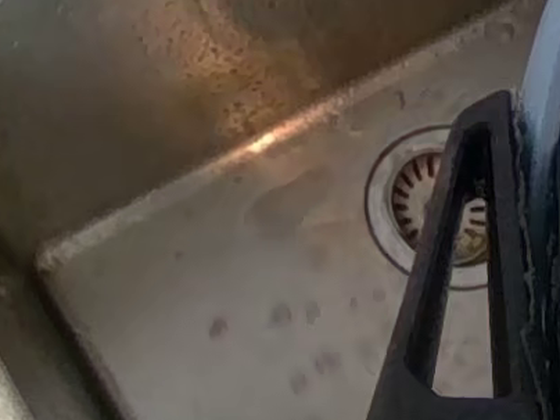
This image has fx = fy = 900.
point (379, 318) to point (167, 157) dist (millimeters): 158
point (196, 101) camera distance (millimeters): 527
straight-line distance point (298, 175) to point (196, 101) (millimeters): 90
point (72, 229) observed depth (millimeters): 557
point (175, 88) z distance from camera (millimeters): 508
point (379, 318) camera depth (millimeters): 547
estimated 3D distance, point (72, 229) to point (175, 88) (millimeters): 111
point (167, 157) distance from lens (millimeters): 556
